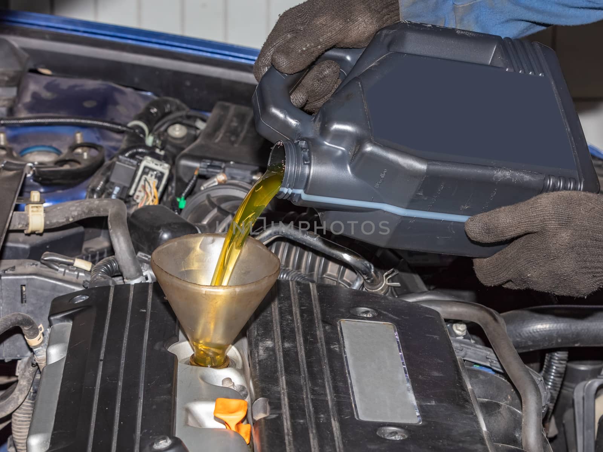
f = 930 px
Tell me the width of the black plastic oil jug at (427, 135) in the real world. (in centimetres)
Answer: About 21.4 cm, judging by the image.
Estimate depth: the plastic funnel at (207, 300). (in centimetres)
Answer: Its depth is about 74.5 cm.
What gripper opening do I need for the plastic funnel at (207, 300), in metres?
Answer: Around 0.112 m, I'd say.
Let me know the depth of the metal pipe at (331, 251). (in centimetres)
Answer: The depth is 95.5 cm.
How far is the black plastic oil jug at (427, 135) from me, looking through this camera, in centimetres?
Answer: Maybe 84.7 cm.
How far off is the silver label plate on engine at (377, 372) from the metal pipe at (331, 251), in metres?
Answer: About 0.186 m apart.
